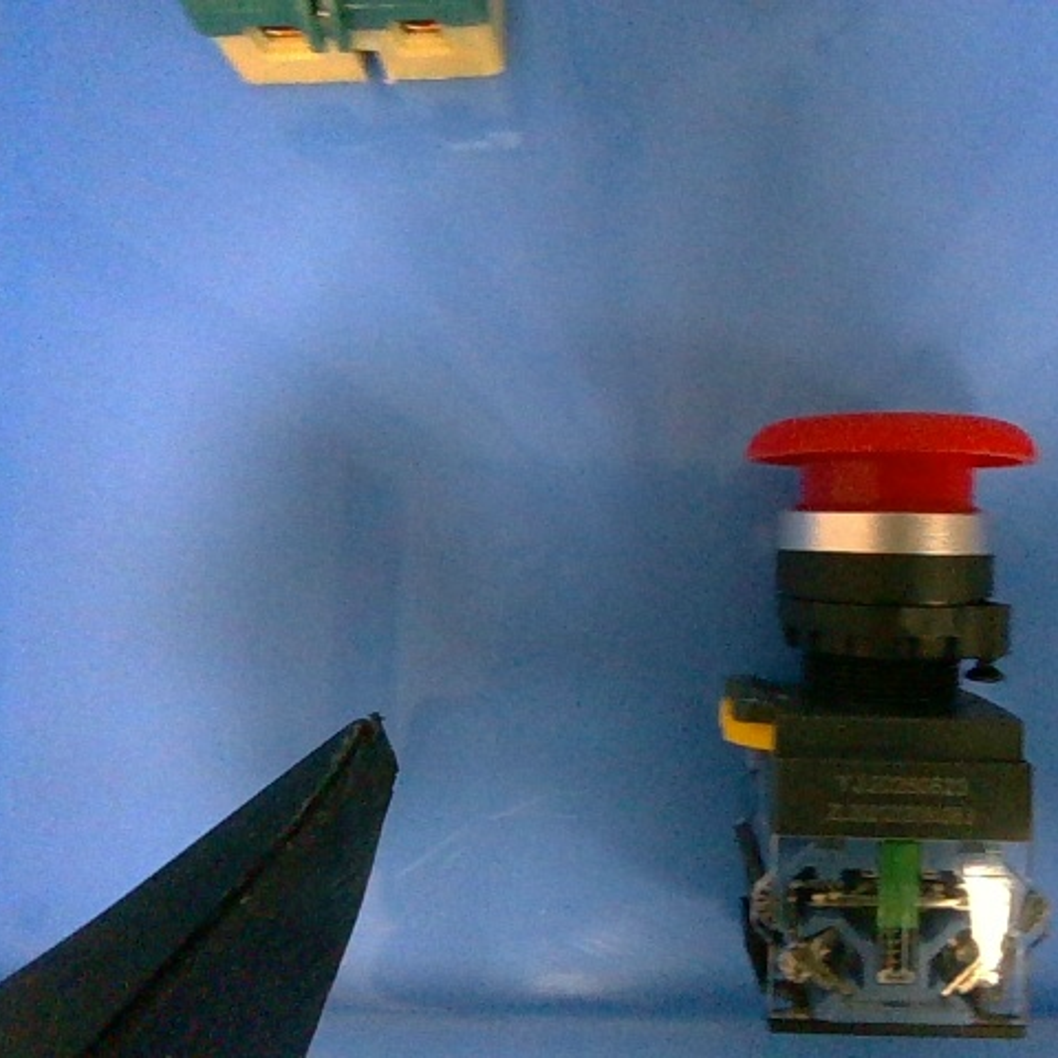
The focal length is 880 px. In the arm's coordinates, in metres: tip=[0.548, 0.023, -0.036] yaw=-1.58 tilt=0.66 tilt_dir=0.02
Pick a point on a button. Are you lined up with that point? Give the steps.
Button: at (891, 730)
Where the gripper would land if lowered vertically: (724, 722)
Error right in the picture ~ 0.020 m
Error up in the picture ~ 0.000 m
Picture right, in the arm's axes = (cos(yaw), sin(yaw)) = (cos(-1.58), sin(-1.58)) = (-0.009, -1.000)
Picture up, in the arm's axes = (-sin(yaw), cos(yaw)) = (1.000, -0.009)
Move = error right * picture right + error up * picture up = 0.020 * (-0.009, -1.000) + 0.000 * (1.000, -0.009) = (0.000, -0.020) m
New position = tip + move = (0.548, 0.023) + (0.000, -0.020) = (0.548, 0.003) m
Distance to move = sqrt(0.000**2 + (-0.020)**2) = 0.02000 m
Lined up (within 0.02 m)? 0.02000 >= 0.02, so no
